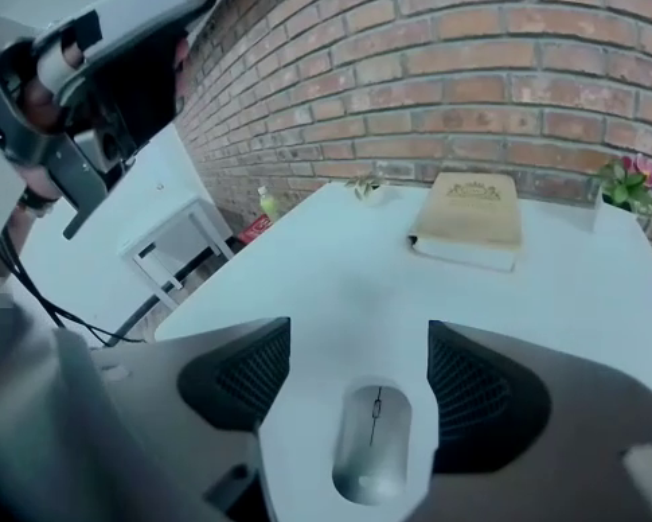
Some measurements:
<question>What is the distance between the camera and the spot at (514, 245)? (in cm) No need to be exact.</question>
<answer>18 cm.</answer>
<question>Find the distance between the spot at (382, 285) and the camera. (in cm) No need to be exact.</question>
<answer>28 cm.</answer>
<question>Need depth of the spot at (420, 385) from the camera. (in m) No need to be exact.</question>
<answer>0.18 m.</answer>
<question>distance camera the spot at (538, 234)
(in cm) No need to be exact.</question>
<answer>22 cm.</answer>
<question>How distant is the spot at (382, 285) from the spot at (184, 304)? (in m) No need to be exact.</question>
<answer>0.39 m.</answer>
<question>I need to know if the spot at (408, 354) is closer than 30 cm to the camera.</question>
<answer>Yes.</answer>
